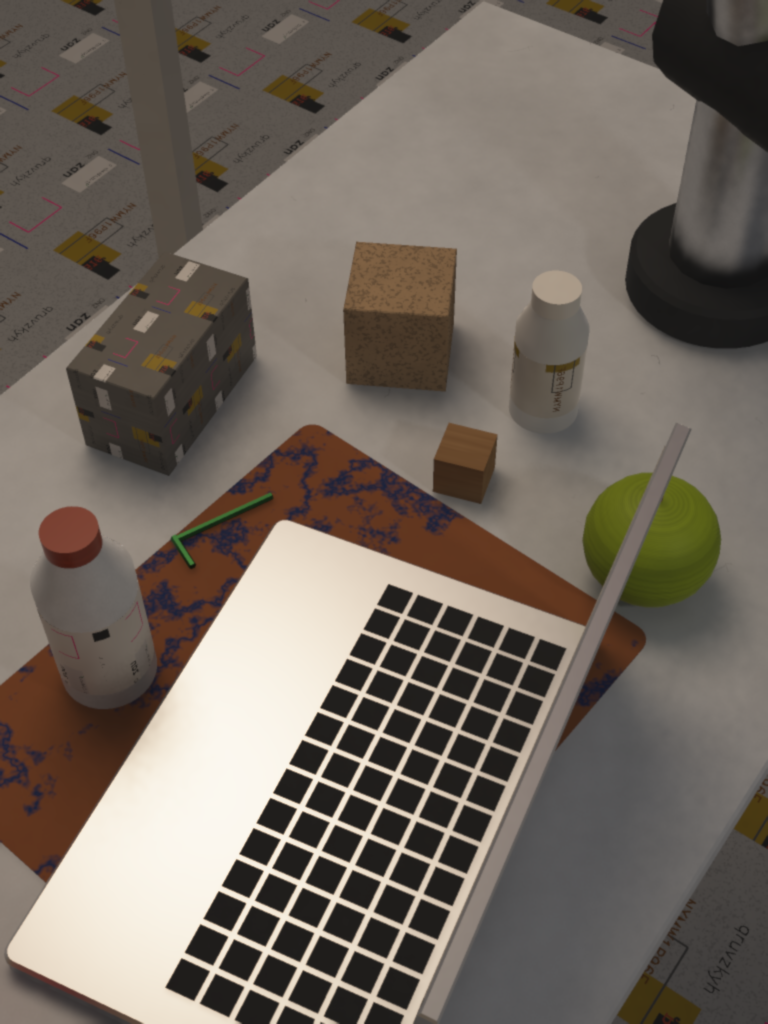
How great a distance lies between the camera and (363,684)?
0.79 m

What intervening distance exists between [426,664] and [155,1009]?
23.5 cm

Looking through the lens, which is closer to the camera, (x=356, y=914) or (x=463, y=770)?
(x=356, y=914)

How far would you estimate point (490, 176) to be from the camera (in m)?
1.09

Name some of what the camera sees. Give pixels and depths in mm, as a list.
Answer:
- hex key [211,524]: 875 mm
- box [164,362]: 868 mm

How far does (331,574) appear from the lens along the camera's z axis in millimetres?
840

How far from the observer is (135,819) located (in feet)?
2.43

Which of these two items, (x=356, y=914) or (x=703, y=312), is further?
(x=703, y=312)

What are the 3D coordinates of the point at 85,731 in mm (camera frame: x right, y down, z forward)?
(-166, 122, 789)

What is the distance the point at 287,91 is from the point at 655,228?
6.216ft

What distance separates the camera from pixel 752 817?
1782 mm

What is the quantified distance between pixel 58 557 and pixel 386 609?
0.669 feet

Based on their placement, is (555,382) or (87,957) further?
(555,382)

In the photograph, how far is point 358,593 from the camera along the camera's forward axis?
831mm

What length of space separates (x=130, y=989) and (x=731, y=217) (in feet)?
1.94

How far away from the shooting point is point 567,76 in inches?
46.17

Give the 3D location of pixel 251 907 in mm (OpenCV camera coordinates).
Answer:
(-66, 198, 710)

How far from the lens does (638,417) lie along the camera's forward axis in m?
0.93
